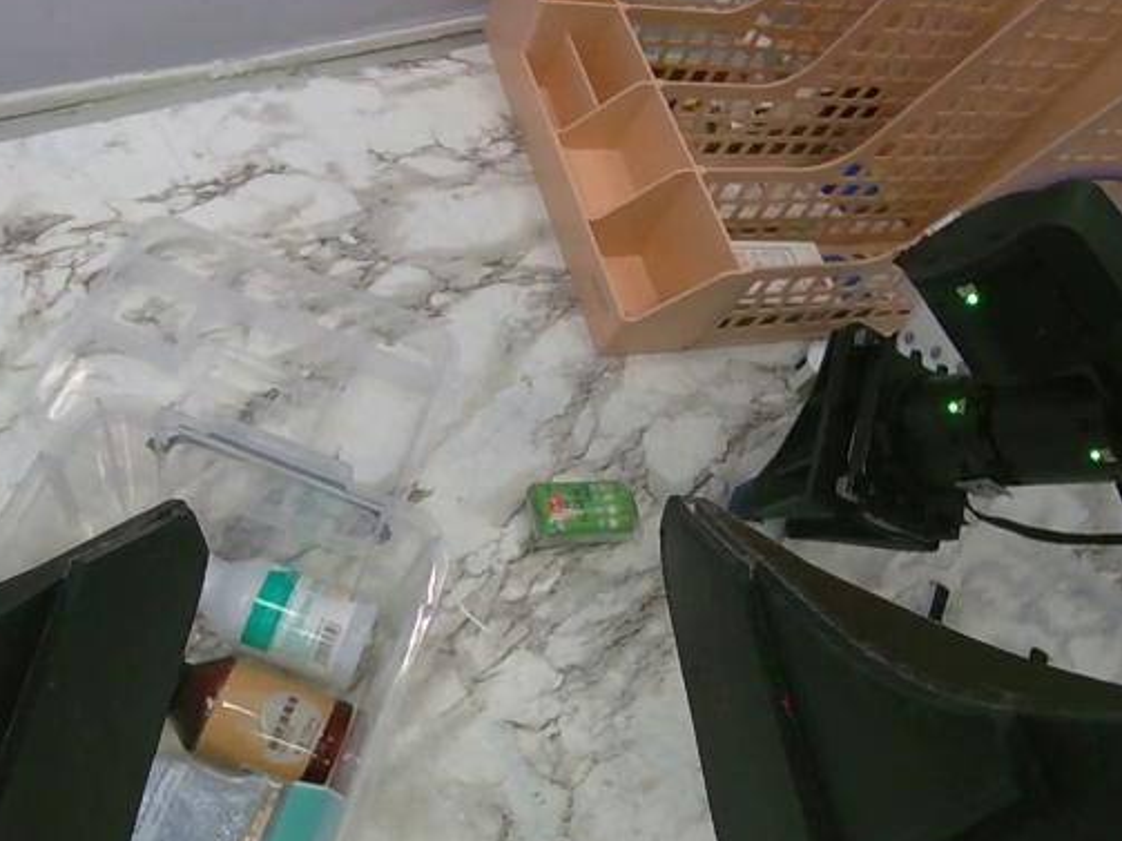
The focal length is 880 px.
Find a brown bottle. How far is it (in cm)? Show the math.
Pixel: (248, 714)
Edges: (243, 766), (274, 671)
Span in the image = √((274 − 243)² + (766 − 671)²) = 100 px
Physical span ≈ 4.1 cm
Distance = focal length × physical span ÷ span in the image = 880 × 4.1 ÷ 100 = 36.1 cm
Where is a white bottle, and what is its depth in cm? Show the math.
Pixel: (288, 619)
Edges: (266, 658), (300, 573)
Span in the image = √((300 − 266)² + (658 − 573)²) = 92 px
Physical span ≈ 4.1 cm
Distance = focal length × physical span ÷ span in the image = 880 × 4.1 ÷ 92 = 39.2 cm
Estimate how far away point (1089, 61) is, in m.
0.56
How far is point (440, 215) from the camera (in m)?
0.61
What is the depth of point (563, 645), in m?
0.48
